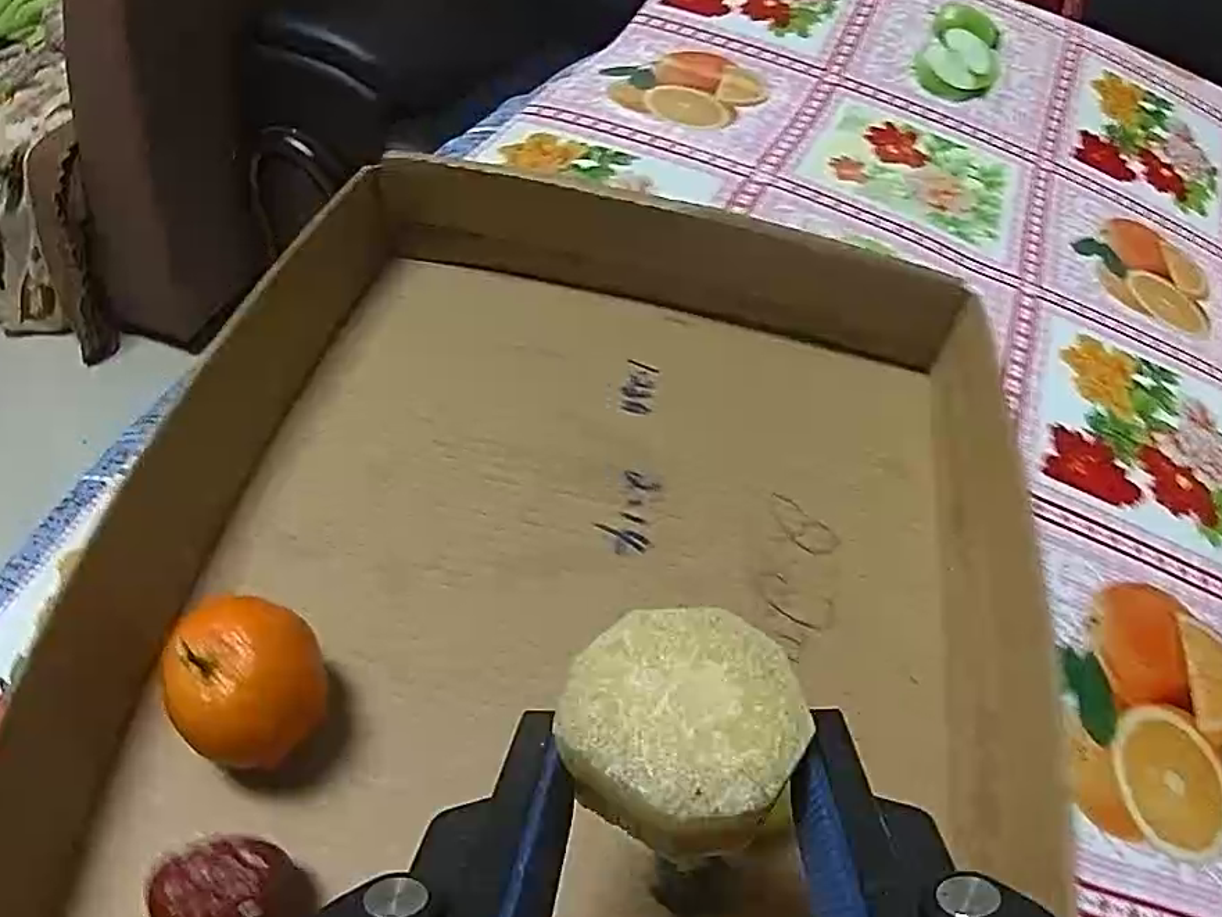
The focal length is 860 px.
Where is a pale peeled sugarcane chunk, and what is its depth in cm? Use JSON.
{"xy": [684, 723], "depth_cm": 10.3}
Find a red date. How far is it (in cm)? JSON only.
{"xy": [226, 889], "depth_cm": 13.2}
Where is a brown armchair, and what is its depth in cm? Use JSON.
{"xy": [237, 21], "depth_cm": 99.8}
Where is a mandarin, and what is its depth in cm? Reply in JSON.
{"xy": [244, 679], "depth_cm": 14.7}
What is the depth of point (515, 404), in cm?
24.1
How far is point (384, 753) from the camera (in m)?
0.171
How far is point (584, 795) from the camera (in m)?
0.109
